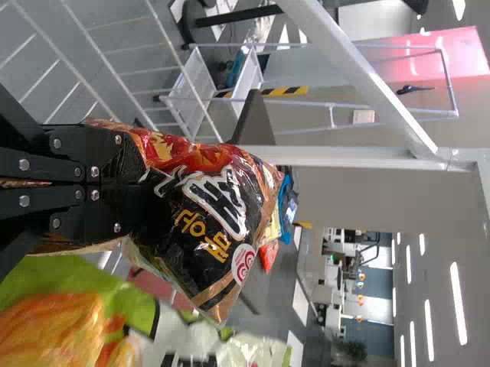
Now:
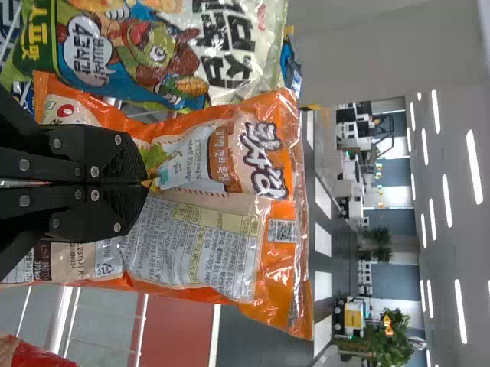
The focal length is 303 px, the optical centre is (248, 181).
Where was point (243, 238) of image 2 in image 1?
out of view
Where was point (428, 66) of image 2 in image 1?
[419, 212]
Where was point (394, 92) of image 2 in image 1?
[385, 227]
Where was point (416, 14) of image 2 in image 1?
[410, 169]
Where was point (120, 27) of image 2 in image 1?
out of view
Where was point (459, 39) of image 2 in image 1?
[449, 196]
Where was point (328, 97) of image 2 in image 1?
[319, 218]
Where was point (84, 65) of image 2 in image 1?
out of view
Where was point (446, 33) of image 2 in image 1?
[437, 189]
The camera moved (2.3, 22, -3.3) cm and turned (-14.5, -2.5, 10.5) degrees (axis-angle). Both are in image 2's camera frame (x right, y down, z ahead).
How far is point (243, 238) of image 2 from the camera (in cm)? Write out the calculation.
In image 1: out of view, so can't triangulate
Estimated depth ≈ 16.4 cm
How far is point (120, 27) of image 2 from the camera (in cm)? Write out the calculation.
In image 1: out of view, so can't triangulate
Estimated depth ≈ 24.8 cm
